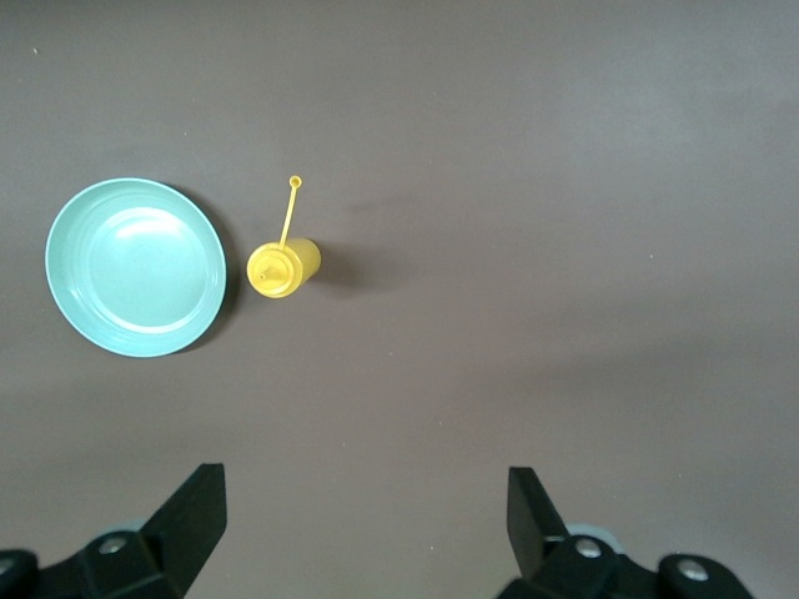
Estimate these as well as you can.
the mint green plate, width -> about 195 mm
